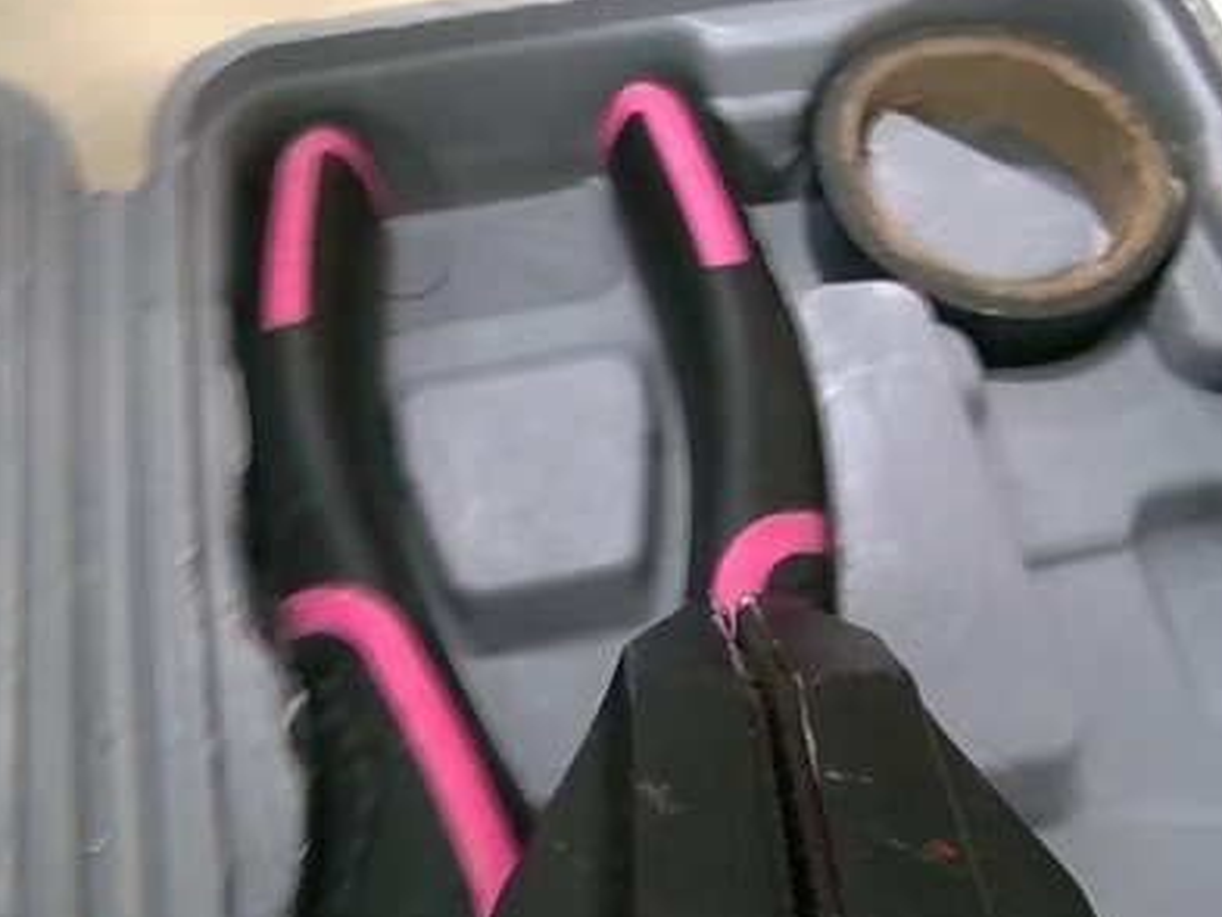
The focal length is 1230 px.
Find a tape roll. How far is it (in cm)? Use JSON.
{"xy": [999, 182], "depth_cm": 13.4}
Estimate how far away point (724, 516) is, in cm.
11.0
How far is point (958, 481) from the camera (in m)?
0.118
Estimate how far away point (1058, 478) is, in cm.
12.0
